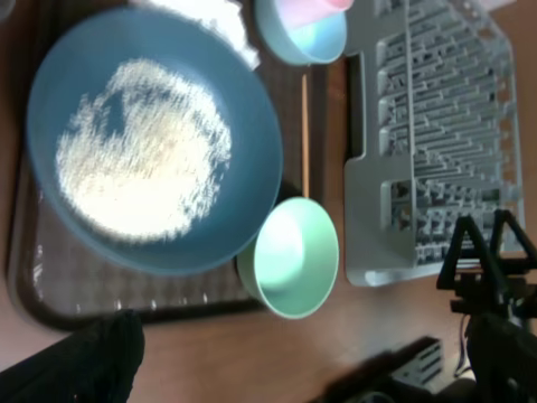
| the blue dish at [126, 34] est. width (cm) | 19.5 |
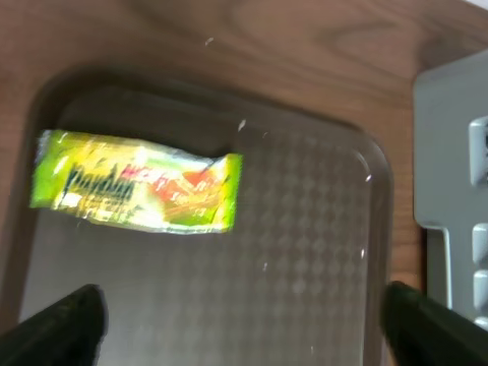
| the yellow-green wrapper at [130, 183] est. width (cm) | 6.0 |
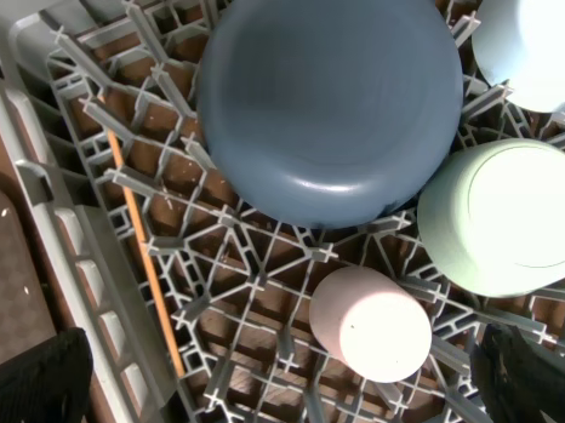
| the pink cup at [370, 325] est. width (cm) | 5.8 |
